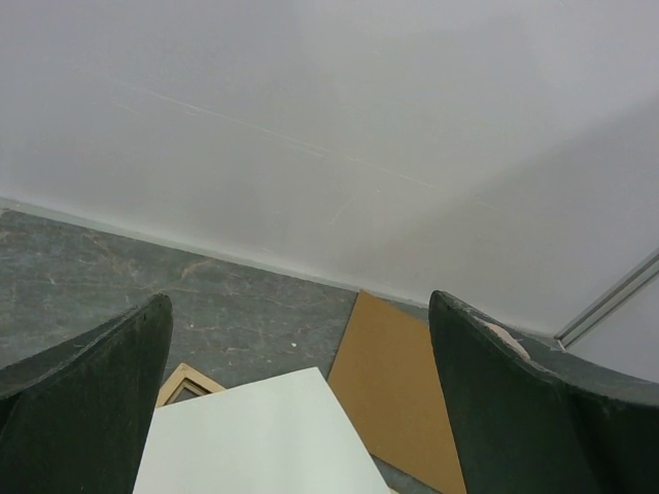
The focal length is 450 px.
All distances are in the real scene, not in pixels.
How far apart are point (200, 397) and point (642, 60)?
2.486ft

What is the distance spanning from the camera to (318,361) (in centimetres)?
68.0

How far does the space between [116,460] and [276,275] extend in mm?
682

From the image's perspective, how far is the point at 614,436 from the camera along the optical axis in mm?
64

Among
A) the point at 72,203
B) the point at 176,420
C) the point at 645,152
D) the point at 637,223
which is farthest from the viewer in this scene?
the point at 637,223

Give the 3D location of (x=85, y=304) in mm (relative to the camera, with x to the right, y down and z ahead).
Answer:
(-331, 78, 584)

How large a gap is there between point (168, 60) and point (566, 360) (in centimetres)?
60.6

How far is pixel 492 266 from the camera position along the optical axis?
87.3 centimetres

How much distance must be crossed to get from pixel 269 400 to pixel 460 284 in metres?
0.477

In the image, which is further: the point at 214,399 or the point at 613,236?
the point at 613,236

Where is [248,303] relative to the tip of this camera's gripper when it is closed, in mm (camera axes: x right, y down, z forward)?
(-120, 70, 556)

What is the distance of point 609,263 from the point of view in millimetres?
905

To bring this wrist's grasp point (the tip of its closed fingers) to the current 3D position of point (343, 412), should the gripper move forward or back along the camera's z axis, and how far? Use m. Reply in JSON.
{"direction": "forward", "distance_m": 0.475}

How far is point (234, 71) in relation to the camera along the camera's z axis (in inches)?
23.20

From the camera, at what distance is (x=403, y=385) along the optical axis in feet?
2.337

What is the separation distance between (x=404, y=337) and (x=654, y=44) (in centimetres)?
56.3

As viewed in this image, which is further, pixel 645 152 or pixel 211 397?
pixel 645 152

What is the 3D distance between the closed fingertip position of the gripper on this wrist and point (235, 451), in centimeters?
44.7

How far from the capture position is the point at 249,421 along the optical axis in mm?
556

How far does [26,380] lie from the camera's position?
2.98 inches

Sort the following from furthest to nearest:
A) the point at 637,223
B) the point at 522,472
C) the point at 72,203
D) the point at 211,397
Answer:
the point at 637,223 > the point at 72,203 > the point at 211,397 > the point at 522,472

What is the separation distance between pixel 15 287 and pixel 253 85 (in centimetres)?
41.4

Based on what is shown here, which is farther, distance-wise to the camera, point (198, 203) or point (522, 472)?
point (198, 203)

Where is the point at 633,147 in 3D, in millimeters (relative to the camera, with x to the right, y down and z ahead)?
(488, -160, 739)

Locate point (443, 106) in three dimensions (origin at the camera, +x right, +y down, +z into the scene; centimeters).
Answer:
(16.4, -20.4, 65.6)

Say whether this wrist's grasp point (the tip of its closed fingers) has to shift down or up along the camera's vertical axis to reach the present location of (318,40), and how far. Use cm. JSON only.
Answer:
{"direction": "up", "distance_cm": 28.8}

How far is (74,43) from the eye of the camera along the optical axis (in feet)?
1.781
